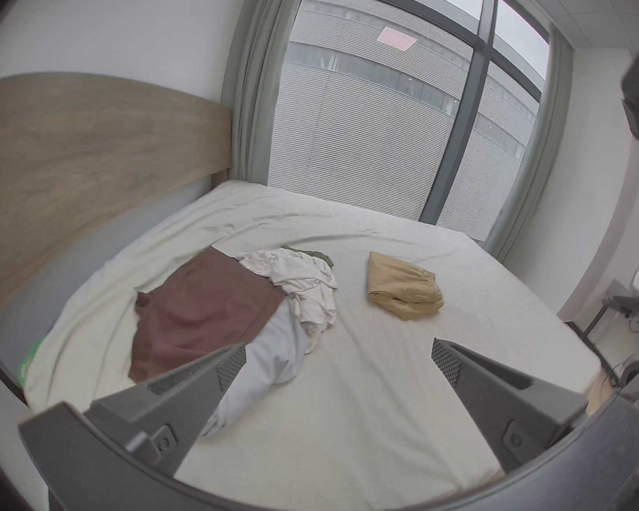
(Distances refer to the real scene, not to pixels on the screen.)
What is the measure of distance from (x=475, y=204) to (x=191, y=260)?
6.450 feet

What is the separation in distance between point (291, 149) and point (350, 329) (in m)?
1.25

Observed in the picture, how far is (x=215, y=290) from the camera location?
0.38 metres

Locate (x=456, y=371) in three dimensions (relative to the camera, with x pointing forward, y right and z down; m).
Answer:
(0.064, 0.055, 0.049)

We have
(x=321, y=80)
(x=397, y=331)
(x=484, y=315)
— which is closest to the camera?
(x=397, y=331)

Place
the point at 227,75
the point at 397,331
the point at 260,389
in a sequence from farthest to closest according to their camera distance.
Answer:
the point at 227,75 → the point at 397,331 → the point at 260,389

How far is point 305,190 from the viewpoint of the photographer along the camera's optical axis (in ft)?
4.64

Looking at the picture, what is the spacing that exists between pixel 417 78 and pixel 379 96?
1.111 feet

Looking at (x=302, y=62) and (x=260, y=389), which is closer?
(x=260, y=389)

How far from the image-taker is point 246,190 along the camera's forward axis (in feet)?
3.65

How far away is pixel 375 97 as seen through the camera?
43.44 inches

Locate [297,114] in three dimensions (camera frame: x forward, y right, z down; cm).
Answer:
(116.0, -16.3, -94.6)

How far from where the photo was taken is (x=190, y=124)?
685 millimetres

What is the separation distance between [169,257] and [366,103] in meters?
1.43

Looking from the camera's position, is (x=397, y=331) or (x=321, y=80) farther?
(x=321, y=80)

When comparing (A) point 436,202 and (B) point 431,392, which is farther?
(A) point 436,202

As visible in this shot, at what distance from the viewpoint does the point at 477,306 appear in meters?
0.60

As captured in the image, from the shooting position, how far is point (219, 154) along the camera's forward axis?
1.02 meters

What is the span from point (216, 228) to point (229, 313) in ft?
1.43

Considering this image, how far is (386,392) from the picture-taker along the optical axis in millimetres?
324

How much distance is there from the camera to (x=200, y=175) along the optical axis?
877 mm

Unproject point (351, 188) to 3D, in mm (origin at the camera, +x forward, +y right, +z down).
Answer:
(1429, 239, -499)

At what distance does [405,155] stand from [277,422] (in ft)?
5.36
